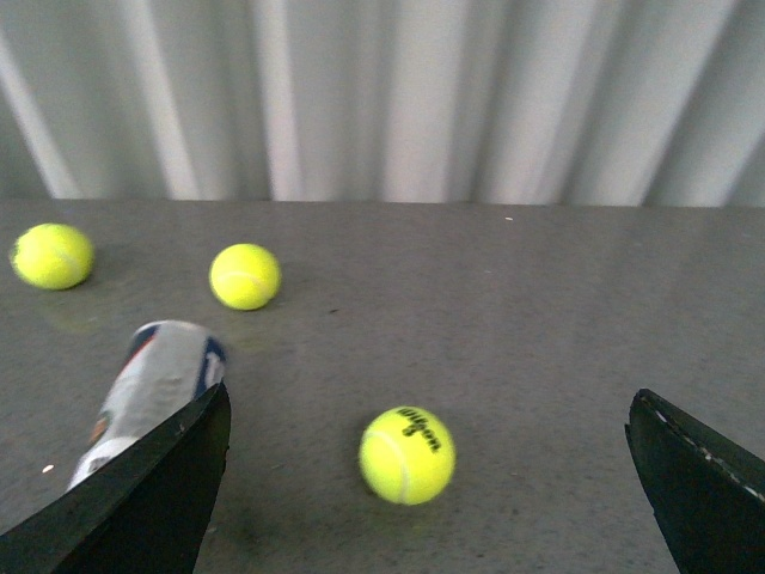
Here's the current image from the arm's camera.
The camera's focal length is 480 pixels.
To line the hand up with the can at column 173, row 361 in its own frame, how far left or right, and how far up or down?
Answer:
left: 16.4 cm; down: 15.1 cm
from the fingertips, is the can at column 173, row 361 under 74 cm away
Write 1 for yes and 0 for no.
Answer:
1
